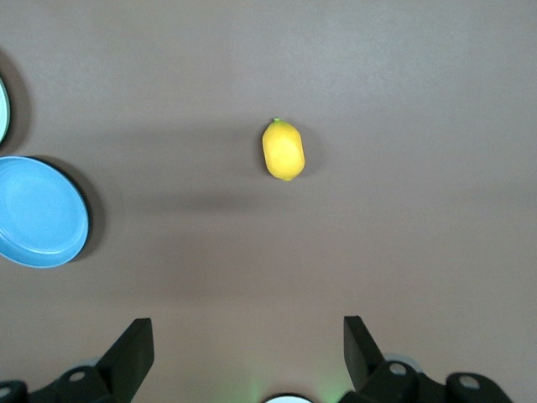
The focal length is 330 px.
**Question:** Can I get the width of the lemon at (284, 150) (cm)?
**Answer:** Probably around 5.9 cm.

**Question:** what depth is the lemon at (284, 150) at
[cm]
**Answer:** It's about 45.3 cm away.

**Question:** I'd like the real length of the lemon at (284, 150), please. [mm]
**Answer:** My estimate is 94 mm.

